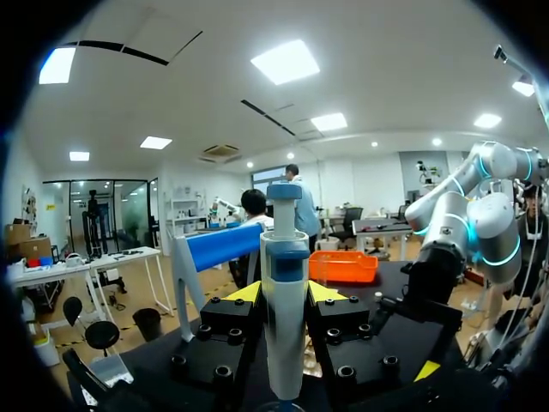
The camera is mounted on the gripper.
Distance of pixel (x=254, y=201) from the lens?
154.2 cm
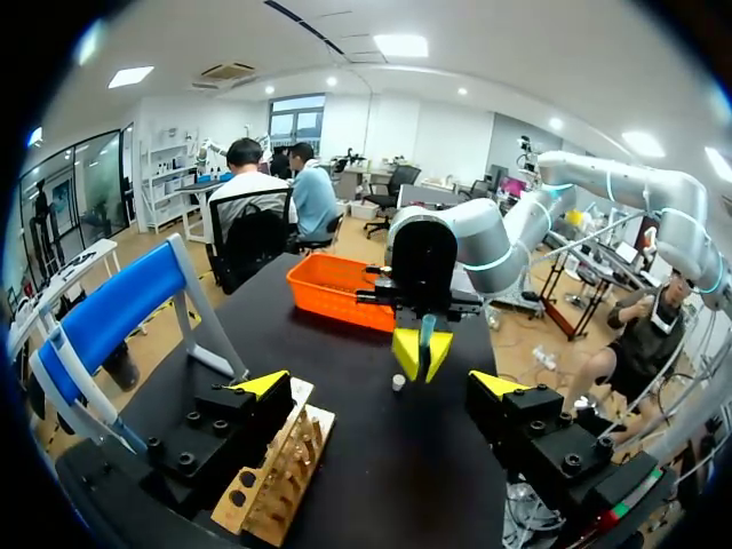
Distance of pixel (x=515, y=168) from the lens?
417.5 cm
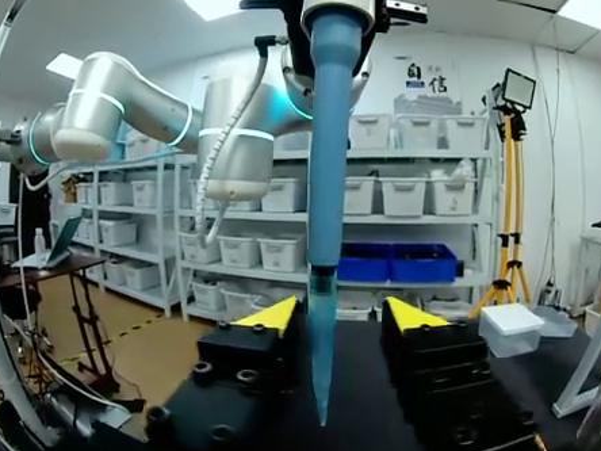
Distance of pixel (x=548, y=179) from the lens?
175.2 cm
